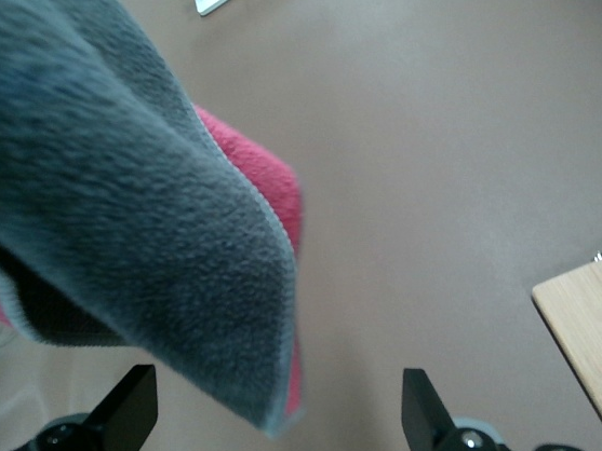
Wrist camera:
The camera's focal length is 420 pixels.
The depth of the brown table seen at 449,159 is 480 millimeters.
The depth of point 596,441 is 332 millimeters.
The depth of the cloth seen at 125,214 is 129 millimeters.
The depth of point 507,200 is 433 millimeters.
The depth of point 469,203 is 451 millimeters.
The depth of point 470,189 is 456 millimeters.
